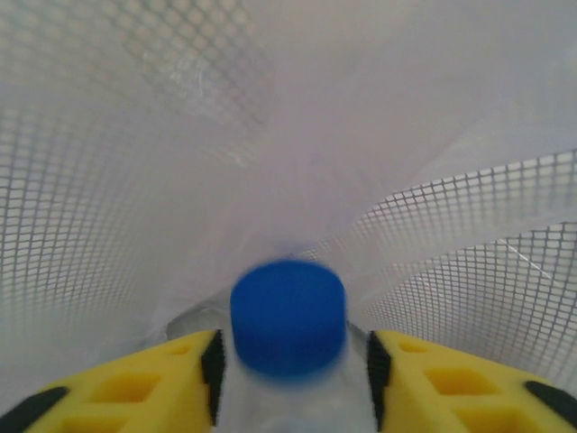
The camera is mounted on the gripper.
**How far away does the surface at 178,373 sit from the point where this was shot?
[a] 21.2 centimetres
[b] 6.9 centimetres
[c] 12.1 centimetres
[d] 4.0 centimetres**
b

**Give me the depth of the surface at 105,370.
[a] 13.0 centimetres
[b] 3.9 centimetres
[c] 7.1 centimetres
[d] 2.1 centimetres**
c

**What's the z-distance of the surface at 151,361 from the camera?
[a] 19.4 centimetres
[b] 12.0 centimetres
[c] 4.6 centimetres
[d] 7.4 centimetres**
d

**Determine whether the surface at 200,388 is positioned at a distance of less than 20 centimetres from the camera.
[a] No
[b] Yes**
b

**What distance separates the surface at 123,380 from the camera?
[a] 7.2 centimetres
[b] 3.4 centimetres
[c] 15.2 centimetres**
a

**What's the camera depth reading for the surface at 473,356?
[a] 7.3 centimetres
[b] 4.0 centimetres
[c] 13.3 centimetres**
a

**What depth does the camera see the surface at 196,381 at?
[a] 7.8 centimetres
[b] 3.6 centimetres
[c] 36.2 centimetres
[d] 16.9 centimetres**
a

